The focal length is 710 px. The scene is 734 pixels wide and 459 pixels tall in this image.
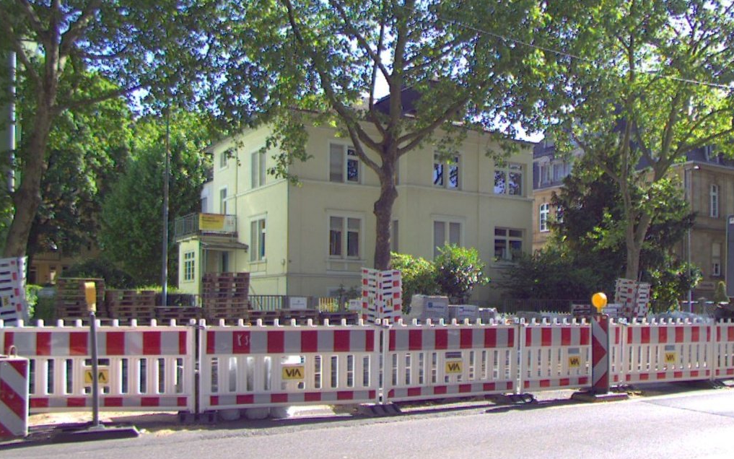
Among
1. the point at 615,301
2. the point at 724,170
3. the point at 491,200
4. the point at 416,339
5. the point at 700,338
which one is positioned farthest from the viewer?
the point at 724,170

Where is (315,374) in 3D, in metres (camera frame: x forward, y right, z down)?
(16.57, -1.23, 3.29)

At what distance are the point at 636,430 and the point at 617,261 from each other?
108ft

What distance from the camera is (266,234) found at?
3481 cm

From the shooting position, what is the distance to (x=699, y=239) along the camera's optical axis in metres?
50.4

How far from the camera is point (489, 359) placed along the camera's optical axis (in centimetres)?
2182

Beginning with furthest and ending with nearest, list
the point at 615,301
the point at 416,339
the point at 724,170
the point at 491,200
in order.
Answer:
1. the point at 724,170
2. the point at 491,200
3. the point at 615,301
4. the point at 416,339

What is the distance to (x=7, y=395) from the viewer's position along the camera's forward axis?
6748 millimetres

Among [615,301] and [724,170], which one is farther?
[724,170]

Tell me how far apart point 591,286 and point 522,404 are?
28.6 m

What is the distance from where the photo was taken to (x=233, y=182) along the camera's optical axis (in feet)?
127

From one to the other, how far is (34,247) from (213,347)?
75.1m

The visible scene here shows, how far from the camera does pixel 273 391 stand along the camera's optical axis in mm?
8072

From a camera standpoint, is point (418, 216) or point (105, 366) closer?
point (105, 366)

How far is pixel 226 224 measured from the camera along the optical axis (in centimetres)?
3809

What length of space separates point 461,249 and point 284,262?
27.1 ft

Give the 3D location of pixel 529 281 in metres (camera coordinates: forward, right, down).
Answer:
(34.46, 7.86, 2.47)

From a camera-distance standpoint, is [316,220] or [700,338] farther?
[316,220]

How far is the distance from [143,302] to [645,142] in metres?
26.9

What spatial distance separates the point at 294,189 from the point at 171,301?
45.8 feet

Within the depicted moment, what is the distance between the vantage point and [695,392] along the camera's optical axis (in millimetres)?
10398

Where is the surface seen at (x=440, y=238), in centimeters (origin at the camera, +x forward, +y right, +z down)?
(3635, 373, 46)

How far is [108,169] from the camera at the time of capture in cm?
6426
